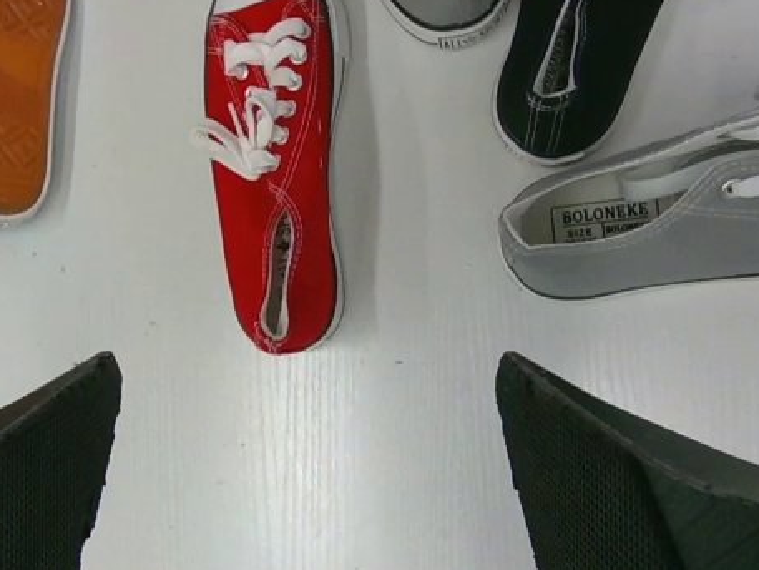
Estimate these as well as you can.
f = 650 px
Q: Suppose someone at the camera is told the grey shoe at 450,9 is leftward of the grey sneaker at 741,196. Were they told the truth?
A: Yes
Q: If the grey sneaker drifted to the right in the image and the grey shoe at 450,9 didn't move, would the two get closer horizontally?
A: No
